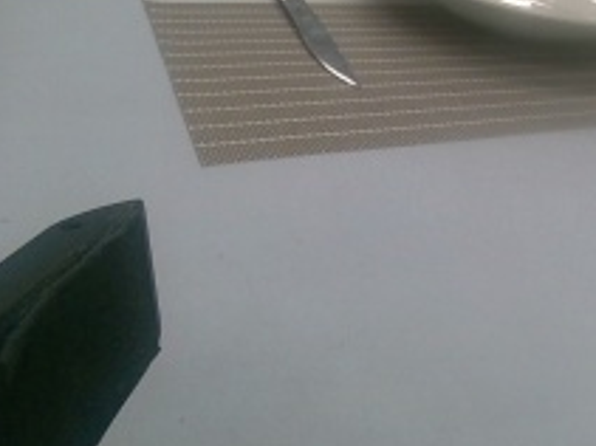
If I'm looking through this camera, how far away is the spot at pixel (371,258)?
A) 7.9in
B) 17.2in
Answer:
A
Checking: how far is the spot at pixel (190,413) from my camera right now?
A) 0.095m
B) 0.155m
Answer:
B
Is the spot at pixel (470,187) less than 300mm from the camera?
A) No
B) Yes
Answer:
B
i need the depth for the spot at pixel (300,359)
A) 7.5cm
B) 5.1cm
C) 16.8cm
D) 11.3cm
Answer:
C
